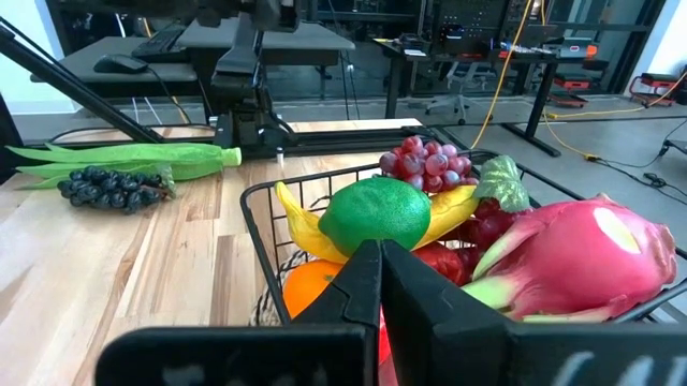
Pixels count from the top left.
[request] Along the viewing direction, how far away is point (670, 112)? Give it in inches. Just the number.
[reply] 157.8
[request] Relative to the camera, is point (440, 45) nearer than point (612, 335)?
[reply] no
[request] For this image, determine the depth of point (553, 261). Give it in inches. Just the number.
[reply] 8.7
